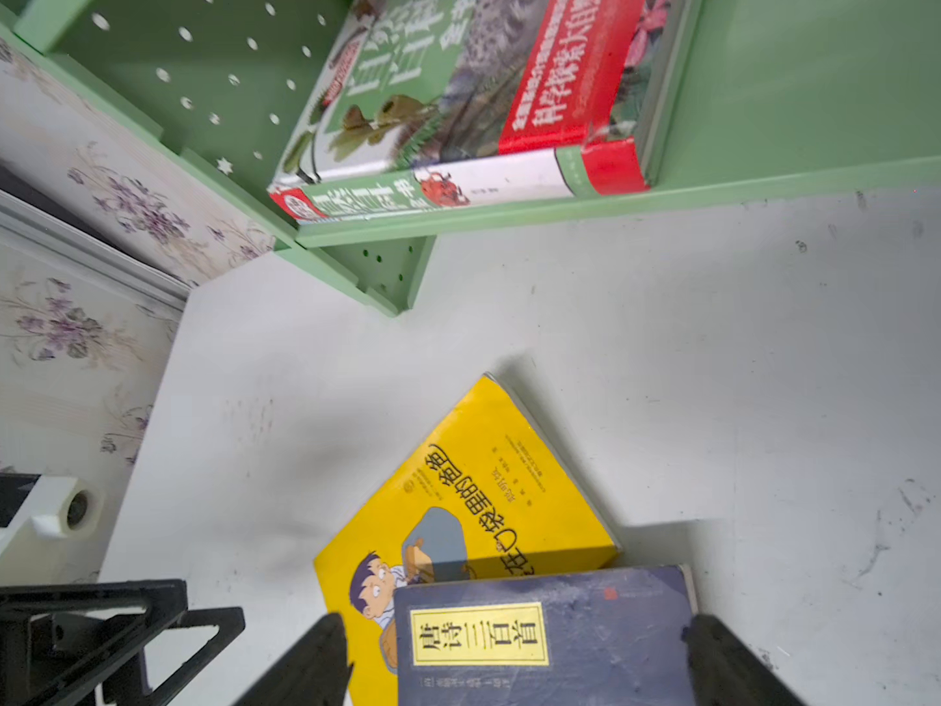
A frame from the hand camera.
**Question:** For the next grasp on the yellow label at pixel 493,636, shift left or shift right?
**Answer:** left

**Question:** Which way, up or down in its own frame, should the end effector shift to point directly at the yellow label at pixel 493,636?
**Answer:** down

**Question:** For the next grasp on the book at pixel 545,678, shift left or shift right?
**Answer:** right

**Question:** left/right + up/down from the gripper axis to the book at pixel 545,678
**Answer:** 1.9 cm to the right and 15.1 cm down

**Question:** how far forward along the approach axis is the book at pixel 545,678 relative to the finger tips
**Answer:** 8.5 cm

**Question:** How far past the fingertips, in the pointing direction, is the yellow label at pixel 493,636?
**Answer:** 10.7 cm

